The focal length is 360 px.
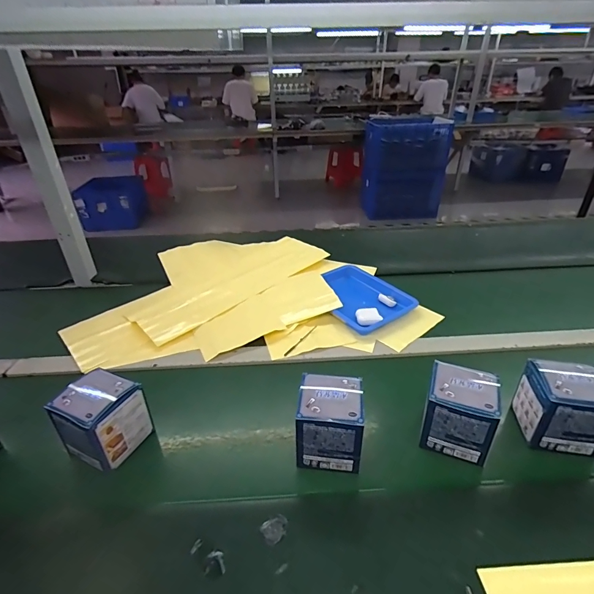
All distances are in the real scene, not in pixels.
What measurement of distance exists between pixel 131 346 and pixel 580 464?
28.91 inches

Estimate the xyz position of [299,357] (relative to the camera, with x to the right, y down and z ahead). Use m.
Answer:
(0.005, 0.111, 0.655)

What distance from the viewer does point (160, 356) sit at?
0.668 meters

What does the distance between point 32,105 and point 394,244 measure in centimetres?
94.1

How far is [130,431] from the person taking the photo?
0.478 m

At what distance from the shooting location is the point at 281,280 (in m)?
0.853

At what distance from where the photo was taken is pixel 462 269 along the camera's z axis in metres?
0.953

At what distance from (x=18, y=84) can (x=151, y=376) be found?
642mm

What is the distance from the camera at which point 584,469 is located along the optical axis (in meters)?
0.474

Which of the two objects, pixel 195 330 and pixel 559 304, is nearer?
pixel 195 330

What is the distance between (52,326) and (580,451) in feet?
3.951

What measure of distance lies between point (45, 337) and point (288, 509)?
0.953 metres

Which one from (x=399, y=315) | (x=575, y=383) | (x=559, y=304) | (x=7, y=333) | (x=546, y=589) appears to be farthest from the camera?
(x=7, y=333)

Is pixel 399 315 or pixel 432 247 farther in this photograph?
pixel 432 247

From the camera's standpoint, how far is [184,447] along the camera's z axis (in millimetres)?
682

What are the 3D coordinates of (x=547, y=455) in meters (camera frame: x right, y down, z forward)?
(0.336, 0.213, 0.481)

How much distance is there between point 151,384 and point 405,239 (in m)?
0.810

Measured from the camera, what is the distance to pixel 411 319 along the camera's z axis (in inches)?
28.48

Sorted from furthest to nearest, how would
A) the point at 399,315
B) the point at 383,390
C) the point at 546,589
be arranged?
the point at 399,315 > the point at 383,390 > the point at 546,589

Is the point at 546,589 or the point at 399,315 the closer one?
the point at 546,589

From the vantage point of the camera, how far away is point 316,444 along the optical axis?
445mm

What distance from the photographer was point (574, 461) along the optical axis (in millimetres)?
477

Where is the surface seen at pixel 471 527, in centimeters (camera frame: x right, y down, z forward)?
(19.4, 25.7, 40.0)
